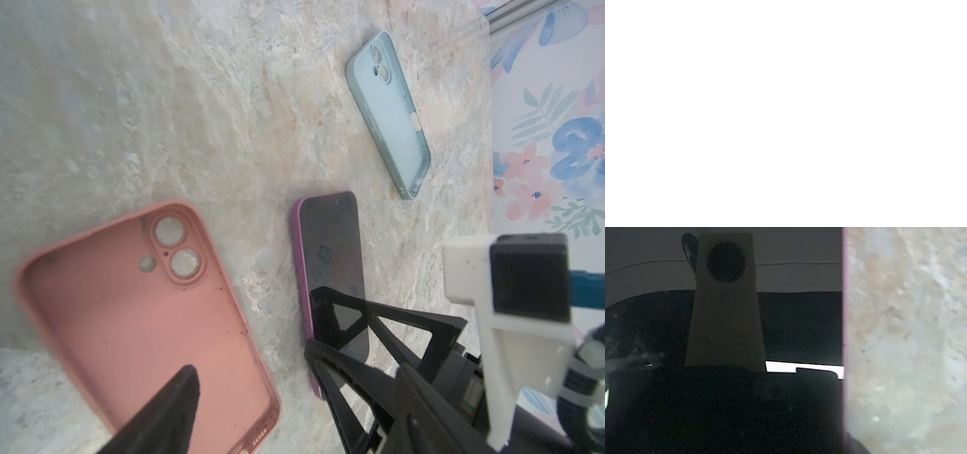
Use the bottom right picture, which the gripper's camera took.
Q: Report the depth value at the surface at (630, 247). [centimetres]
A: Maybe 8.0 centimetres.
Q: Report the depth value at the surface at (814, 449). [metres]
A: Depth: 0.101 metres.
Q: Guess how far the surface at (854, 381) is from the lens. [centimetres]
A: The depth is 10.7 centimetres.
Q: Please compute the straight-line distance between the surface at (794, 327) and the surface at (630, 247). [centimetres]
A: The distance is about 5.1 centimetres.
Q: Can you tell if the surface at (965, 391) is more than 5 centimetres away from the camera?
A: yes
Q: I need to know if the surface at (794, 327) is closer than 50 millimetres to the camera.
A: no
